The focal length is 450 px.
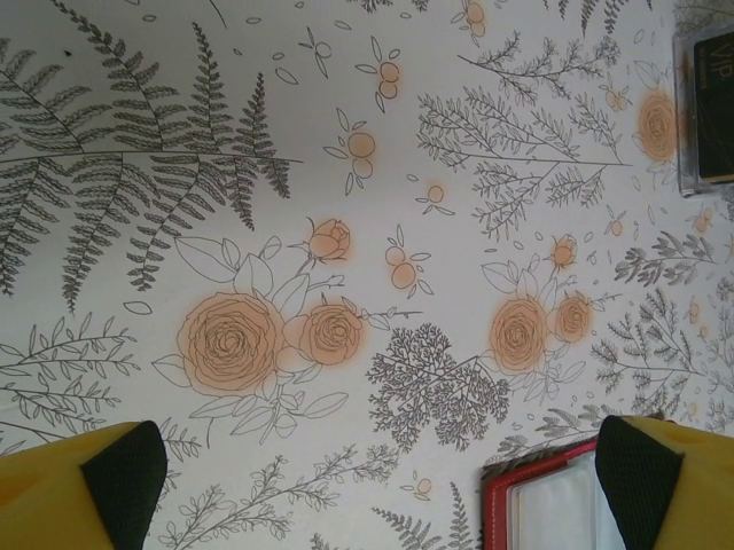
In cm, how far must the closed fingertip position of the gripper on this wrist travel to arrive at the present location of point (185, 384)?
10.3

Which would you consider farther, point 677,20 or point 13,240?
point 677,20

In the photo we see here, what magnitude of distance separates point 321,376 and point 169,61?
136 mm

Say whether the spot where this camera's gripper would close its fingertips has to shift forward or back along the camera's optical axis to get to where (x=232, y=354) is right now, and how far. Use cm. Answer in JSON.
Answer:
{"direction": "forward", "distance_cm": 8.1}

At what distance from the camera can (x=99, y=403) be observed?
6.10 inches

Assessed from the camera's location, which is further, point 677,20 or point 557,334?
point 677,20

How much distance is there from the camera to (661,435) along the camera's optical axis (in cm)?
7.7

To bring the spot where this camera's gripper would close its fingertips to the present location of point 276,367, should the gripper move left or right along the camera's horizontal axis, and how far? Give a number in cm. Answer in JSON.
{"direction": "left", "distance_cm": 4.0}

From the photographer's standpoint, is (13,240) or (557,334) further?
(557,334)

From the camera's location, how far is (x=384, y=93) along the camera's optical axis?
0.200 meters

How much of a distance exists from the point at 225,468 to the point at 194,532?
0.084ft

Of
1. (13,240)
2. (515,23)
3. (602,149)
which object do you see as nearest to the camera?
(13,240)

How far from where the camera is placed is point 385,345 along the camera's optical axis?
0.204 m

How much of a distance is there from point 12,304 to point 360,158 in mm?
138

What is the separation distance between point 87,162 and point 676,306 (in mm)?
342

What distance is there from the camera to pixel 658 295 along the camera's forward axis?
0.953 ft

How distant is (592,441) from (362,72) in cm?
24.1

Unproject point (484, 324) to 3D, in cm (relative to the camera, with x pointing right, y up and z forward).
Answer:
(5.8, -2.5, 22.8)

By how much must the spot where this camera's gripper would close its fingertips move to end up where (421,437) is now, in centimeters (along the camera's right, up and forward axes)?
(2.2, -4.3, 11.9)

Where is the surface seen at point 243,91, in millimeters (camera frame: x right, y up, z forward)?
(-50, 72, 174)

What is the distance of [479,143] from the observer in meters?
0.224

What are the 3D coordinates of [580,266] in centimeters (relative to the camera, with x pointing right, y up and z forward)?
(12.2, 0.5, 25.8)

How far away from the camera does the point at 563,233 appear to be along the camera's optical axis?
0.251 metres

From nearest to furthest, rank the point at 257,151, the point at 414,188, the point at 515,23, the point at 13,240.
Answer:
the point at 13,240
the point at 257,151
the point at 414,188
the point at 515,23

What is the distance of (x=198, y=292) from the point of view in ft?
0.553

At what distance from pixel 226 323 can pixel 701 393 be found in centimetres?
33.0

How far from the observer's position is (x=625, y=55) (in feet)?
0.888
